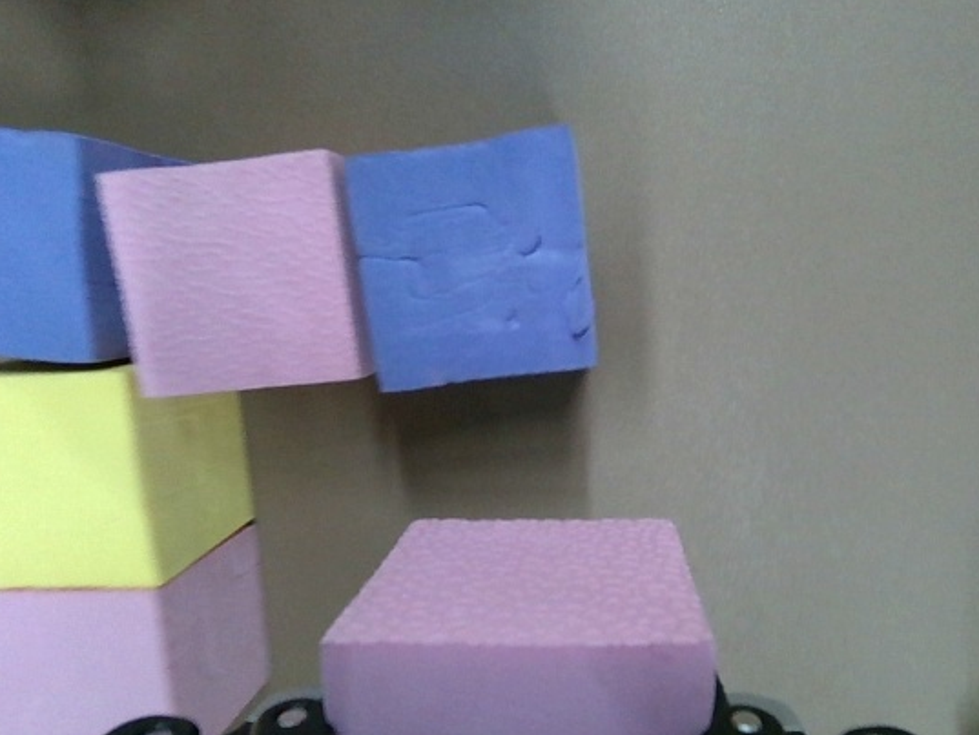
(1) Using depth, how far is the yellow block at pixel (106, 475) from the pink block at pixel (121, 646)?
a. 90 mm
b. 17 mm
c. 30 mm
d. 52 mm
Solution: d
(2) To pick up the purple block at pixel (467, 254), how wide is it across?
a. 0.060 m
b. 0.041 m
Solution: a
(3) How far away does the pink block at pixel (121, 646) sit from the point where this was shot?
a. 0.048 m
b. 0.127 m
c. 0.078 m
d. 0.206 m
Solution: d
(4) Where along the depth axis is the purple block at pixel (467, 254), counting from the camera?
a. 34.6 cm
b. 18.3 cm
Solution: b
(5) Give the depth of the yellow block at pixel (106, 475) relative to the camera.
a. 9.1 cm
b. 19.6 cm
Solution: b
